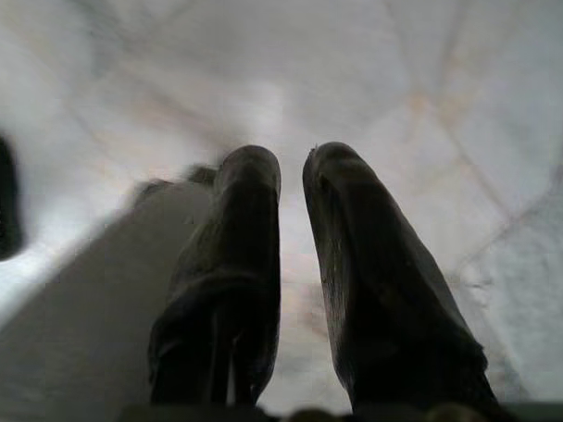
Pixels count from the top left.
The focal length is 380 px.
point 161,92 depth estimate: 23.4 in
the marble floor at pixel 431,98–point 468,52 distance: 3.7 in
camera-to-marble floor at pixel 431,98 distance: 24.5 in
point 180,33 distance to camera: 22.7 in
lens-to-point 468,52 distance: 24.1 in
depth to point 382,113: 24.4 in
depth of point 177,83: 23.3 in
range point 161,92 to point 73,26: 6.1 in
